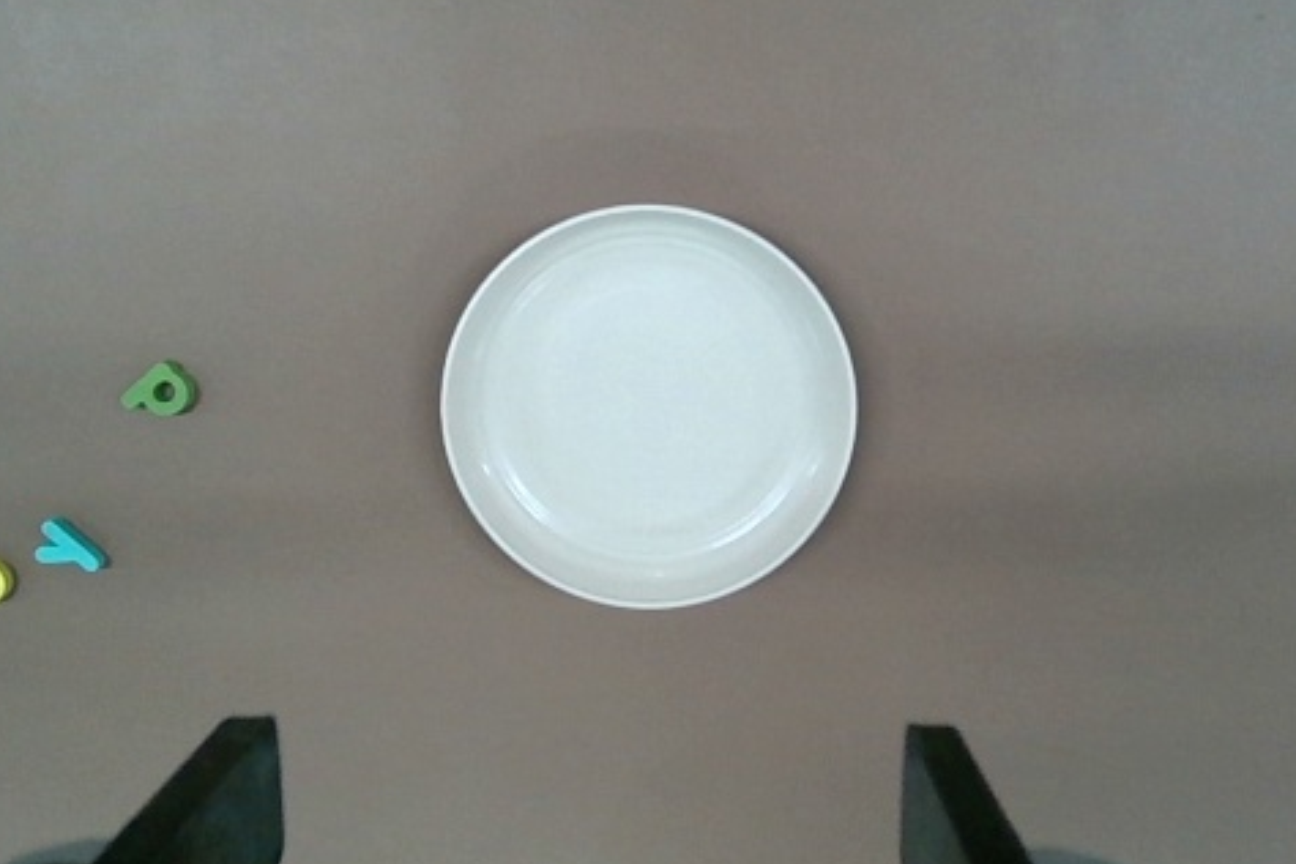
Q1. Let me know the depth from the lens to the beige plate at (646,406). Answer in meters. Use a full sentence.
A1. The camera is separated from the beige plate at (646,406) by 0.526 m.

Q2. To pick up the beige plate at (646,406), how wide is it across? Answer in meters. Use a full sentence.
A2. To fit around the beige plate at (646,406), the fingers should spread 0.199 m.

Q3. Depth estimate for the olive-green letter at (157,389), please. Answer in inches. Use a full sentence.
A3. The olive-green letter at (157,389) sits 20.8 in from the camera.

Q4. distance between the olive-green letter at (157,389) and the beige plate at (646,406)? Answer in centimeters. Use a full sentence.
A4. As the crow flies, the olive-green letter at (157,389) to the beige plate at (646,406) is 24.6 cm.

